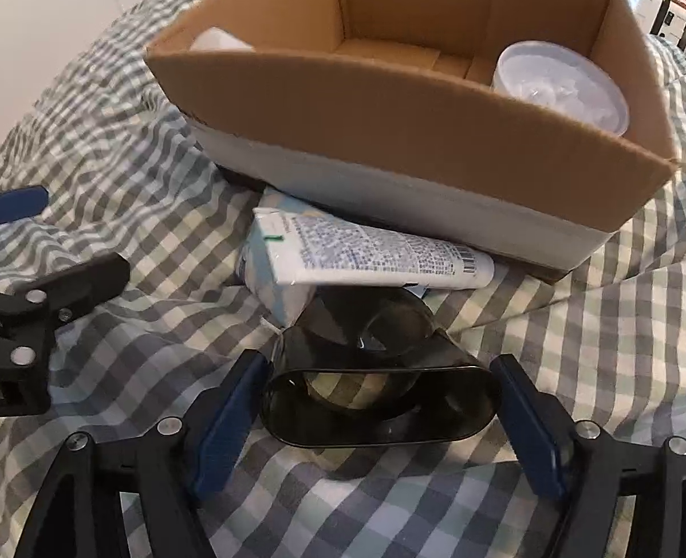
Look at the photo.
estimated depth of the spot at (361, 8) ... 23 centimeters.
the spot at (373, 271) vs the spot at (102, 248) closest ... The spot at (373, 271).
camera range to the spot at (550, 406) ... 8 centimeters.
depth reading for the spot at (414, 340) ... 12 centimeters.
